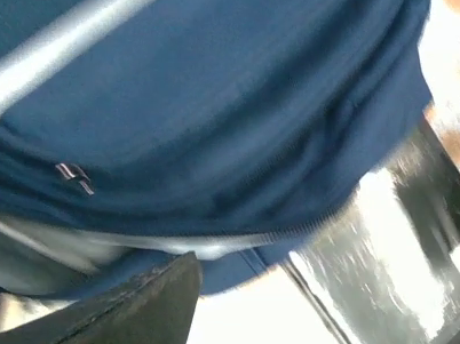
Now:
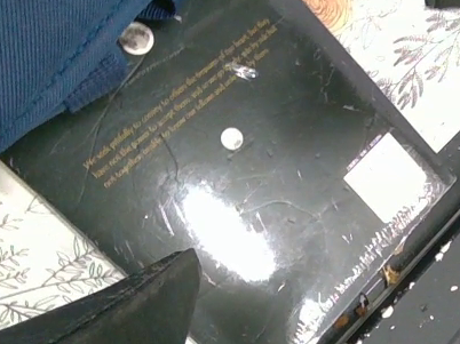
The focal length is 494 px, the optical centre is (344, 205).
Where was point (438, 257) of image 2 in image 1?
out of view
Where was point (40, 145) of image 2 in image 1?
hidden
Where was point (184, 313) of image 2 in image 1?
on the gripper
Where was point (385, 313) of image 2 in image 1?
out of view
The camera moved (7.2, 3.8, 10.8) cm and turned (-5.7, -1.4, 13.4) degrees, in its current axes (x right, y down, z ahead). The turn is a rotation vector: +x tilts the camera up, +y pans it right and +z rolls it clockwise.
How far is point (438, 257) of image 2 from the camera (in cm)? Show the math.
Same point in image 1: out of view, so can't triangulate
Depth ≈ 27.7 cm
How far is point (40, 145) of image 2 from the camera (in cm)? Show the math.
Same point in image 1: hidden, so can't triangulate
Depth ≈ 19.4 cm
